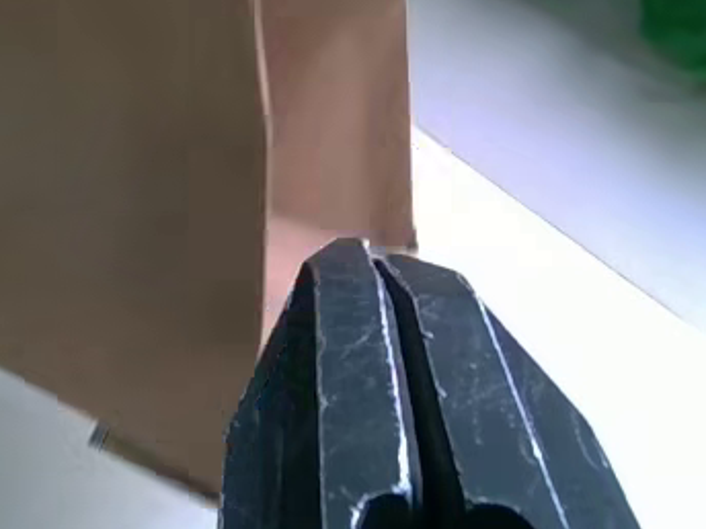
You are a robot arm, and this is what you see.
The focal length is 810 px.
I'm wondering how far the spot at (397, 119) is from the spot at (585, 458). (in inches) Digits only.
6.8
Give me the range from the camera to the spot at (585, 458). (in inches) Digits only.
2.6
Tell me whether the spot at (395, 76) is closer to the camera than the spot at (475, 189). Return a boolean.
true
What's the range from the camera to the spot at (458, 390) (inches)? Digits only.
2.7
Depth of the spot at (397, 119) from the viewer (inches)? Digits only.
9.0
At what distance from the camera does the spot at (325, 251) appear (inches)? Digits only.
3.4
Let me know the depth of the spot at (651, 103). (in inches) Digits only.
14.7
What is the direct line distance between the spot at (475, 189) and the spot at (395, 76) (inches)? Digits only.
4.4
